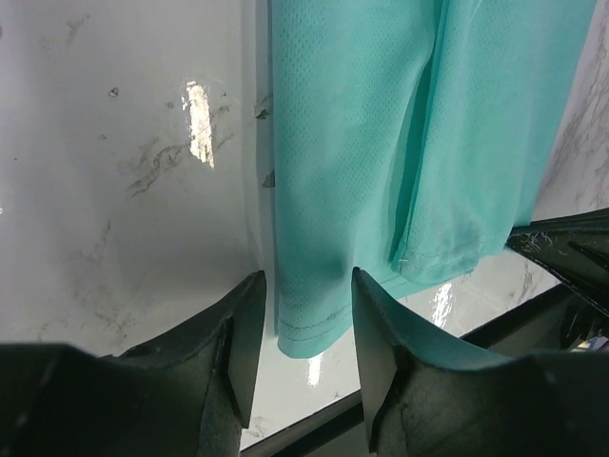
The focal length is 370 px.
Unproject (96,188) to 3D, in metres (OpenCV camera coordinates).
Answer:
(-0.062, -0.012, 0.107)

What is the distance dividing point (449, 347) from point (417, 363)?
0.017m

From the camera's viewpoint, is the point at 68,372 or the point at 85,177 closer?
the point at 68,372

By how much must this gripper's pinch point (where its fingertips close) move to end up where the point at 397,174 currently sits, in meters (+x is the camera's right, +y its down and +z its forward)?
(0.041, -0.044, 0.019)

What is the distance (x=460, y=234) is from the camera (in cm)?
20.3

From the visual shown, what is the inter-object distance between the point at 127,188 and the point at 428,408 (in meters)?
0.100

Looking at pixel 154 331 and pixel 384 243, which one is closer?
pixel 154 331

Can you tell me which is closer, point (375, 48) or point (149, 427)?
point (149, 427)

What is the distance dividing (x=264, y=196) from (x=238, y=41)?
5.2 cm

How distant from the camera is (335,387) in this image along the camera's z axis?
21.1cm

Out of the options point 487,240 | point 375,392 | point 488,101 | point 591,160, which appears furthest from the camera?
point 591,160

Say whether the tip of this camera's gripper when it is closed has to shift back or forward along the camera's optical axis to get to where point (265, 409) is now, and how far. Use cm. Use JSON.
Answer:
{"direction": "forward", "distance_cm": 3.5}

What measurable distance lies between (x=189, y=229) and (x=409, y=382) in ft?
0.301

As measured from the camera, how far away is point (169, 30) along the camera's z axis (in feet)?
0.336

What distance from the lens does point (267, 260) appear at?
5.94 inches

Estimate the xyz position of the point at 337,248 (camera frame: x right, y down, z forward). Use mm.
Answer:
(11, 7, 153)

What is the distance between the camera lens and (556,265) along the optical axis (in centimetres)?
24.0

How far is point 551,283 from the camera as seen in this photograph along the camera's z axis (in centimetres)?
34.4

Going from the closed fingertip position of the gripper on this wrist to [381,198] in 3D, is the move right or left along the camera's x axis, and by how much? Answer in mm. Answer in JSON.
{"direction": "right", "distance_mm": 33}

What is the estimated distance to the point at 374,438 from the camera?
0.308ft

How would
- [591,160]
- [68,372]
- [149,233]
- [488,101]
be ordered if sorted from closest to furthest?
[68,372] → [149,233] → [488,101] → [591,160]

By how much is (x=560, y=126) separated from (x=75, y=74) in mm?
273

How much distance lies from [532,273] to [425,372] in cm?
31.0

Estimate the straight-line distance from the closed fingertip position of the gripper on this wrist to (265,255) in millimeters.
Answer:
18

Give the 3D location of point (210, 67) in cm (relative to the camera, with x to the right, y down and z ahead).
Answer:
(-3.0, -4.9, 11.2)

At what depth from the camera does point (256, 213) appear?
140mm

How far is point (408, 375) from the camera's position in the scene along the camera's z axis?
0.201 feet
